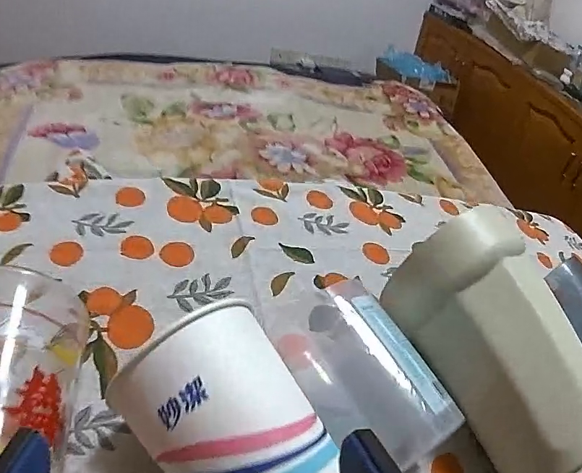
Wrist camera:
Operator: Which is closer to the camera if you compare the surface at column 82, row 20 and the surface at column 148, row 77?
Robot: the surface at column 148, row 77
Operator: farther from camera: the surface at column 486, row 108 or the surface at column 421, row 116?
Robot: the surface at column 486, row 108
Operator: How much extra depth does the surface at column 574, row 218 have over the surface at column 160, row 256? Roughly is fine.
Robot: 1.1 metres
Operator: At what distance from the camera does the surface at column 361, row 275 appear? Roughly is fine.
Robot: 0.3 metres
